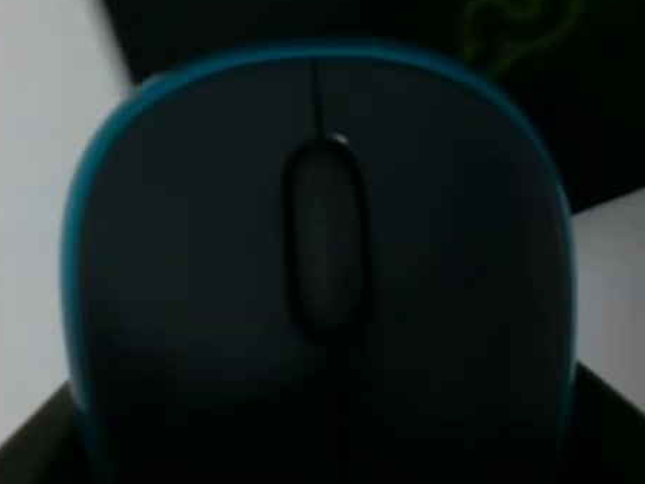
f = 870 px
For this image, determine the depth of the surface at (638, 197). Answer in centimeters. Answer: I'd say 25.3cm.
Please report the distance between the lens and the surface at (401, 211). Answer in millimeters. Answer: The depth is 100mm.
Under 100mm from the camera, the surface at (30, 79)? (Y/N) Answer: N
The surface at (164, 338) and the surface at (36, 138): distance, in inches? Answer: Looks like 5.1in.
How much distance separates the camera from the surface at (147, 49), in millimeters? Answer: Its depth is about 205mm.
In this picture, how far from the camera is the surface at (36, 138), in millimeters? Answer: I'd estimate 209mm.
